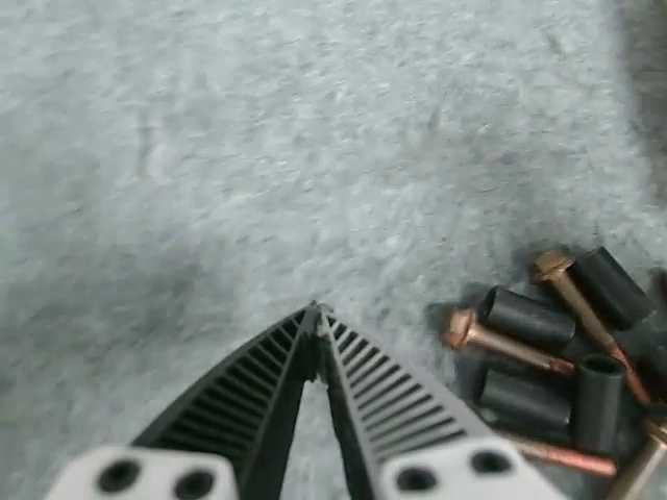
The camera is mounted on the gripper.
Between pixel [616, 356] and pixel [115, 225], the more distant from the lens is pixel [115, 225].
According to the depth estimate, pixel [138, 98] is 0.25m from the camera.
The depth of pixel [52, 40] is 0.26m.
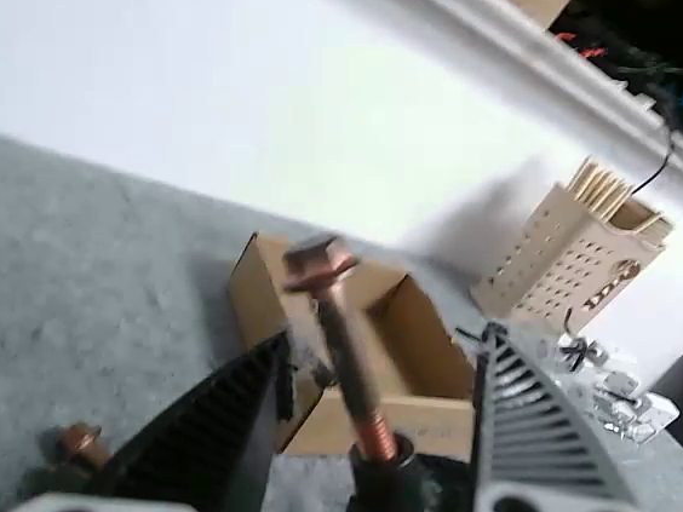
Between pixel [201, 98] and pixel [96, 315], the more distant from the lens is pixel [201, 98].
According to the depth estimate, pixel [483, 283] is 0.63m from the camera.
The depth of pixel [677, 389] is 1.22m.
